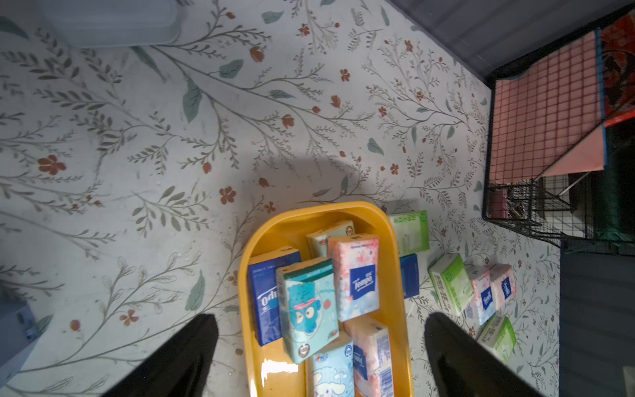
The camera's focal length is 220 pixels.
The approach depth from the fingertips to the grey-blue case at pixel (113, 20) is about 144 millimetres.
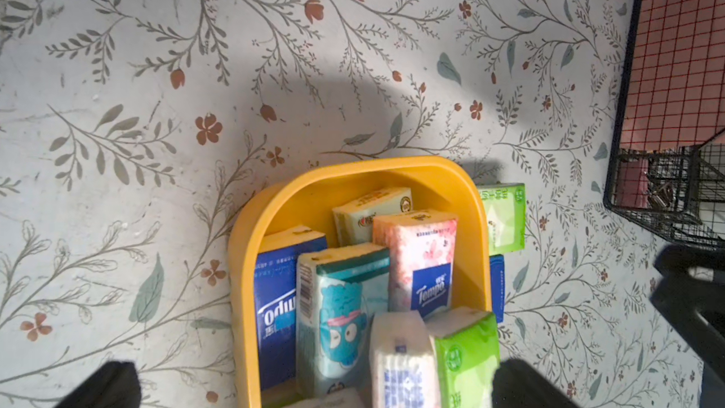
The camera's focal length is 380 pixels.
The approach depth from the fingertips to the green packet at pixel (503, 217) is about 188 millimetres.
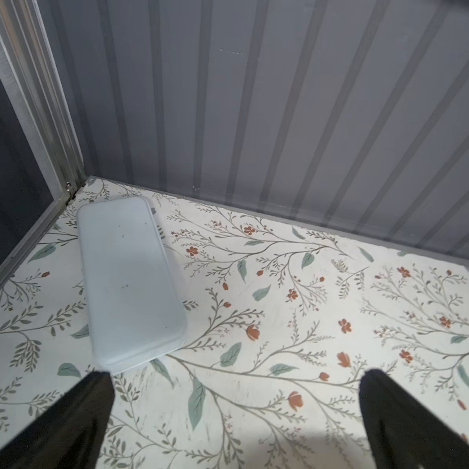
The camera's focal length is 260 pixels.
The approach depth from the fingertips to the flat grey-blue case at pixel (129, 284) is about 161 millimetres.
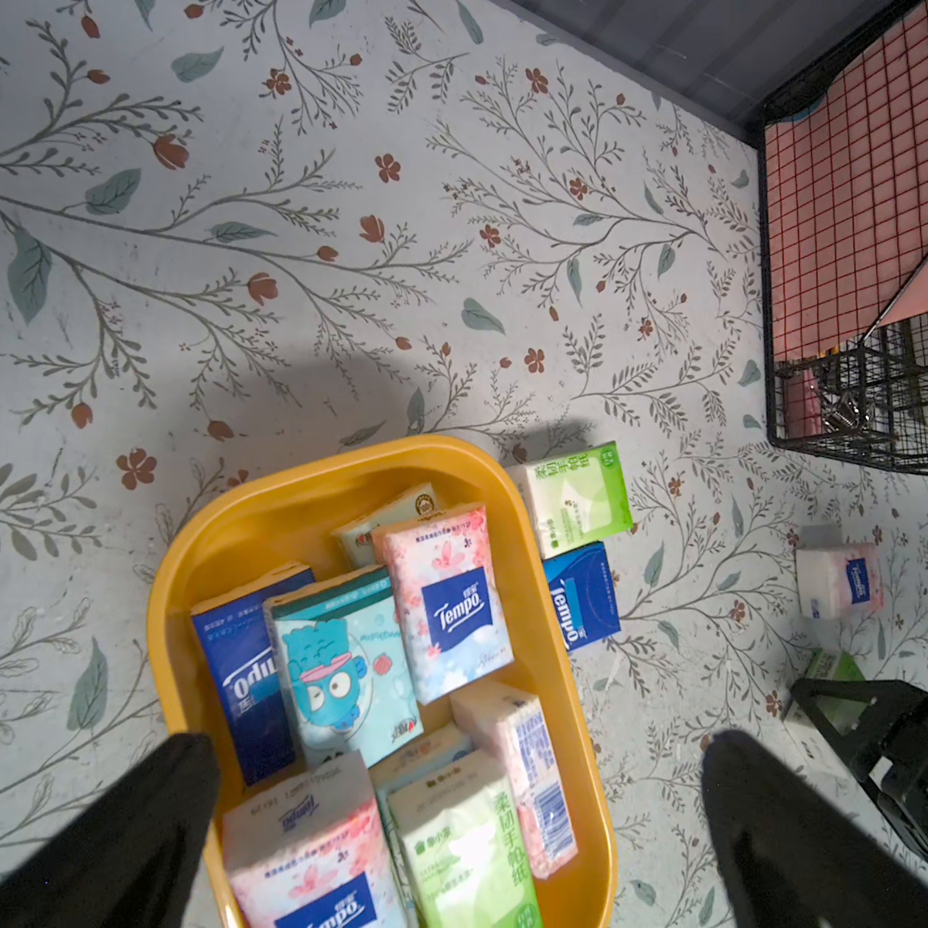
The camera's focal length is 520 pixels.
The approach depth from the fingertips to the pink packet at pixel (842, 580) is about 262 millimetres.
